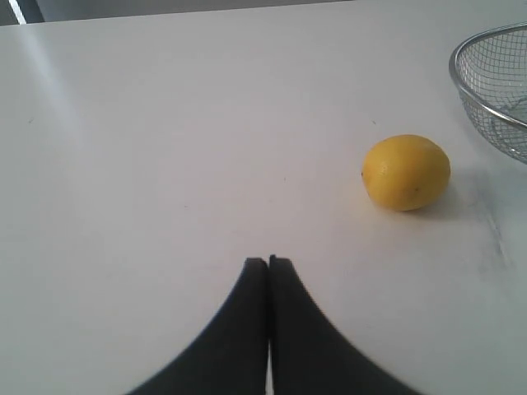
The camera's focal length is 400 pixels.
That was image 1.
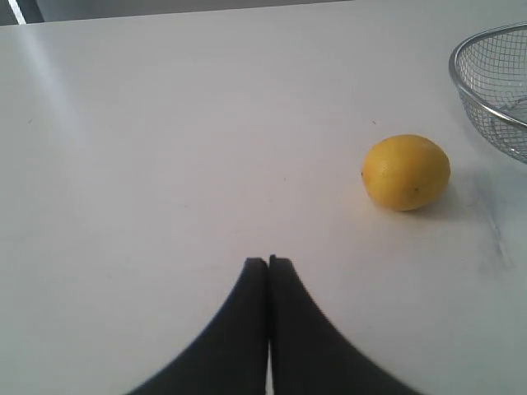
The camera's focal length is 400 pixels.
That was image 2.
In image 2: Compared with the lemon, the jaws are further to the left in the image.
